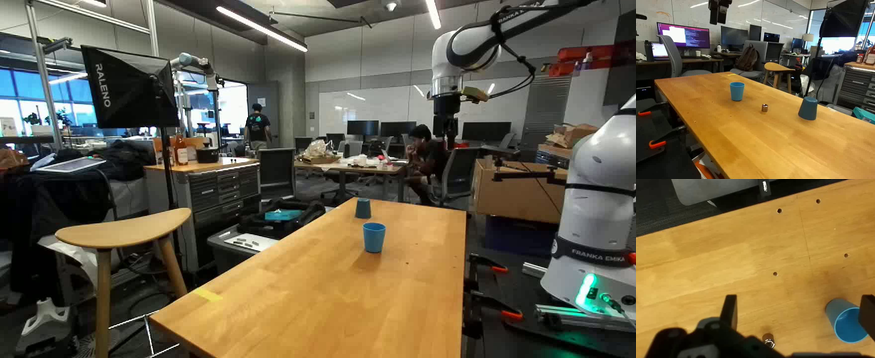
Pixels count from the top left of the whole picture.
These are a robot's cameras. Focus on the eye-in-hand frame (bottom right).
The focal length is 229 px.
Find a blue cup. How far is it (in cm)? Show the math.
Pixel: (847, 324)
Endpoints: (836, 298), (857, 342)
Size in the image = sqrt((857 - 836)^2 + (342 - 298)^2) = 49 px
True size: about 10.0 cm
Depth = focal length * true size / size in the image = 229 * 10.0 / 49 = 46.7 cm
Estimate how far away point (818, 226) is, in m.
0.480
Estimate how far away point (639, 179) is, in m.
1.241
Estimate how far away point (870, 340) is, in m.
0.557
